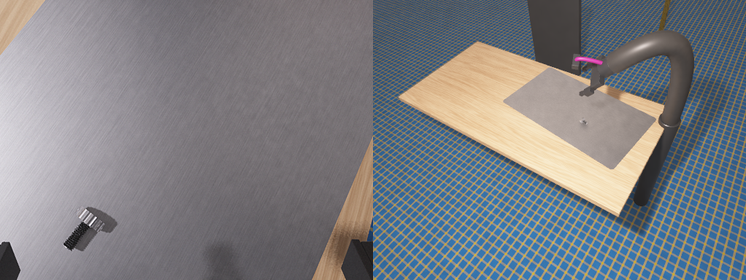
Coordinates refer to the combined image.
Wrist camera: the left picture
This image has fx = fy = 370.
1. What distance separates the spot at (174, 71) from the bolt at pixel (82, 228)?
roughly 6.2 inches
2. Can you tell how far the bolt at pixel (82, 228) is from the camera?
roughly 11.2 inches
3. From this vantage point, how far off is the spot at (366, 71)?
roughly 16.6 inches
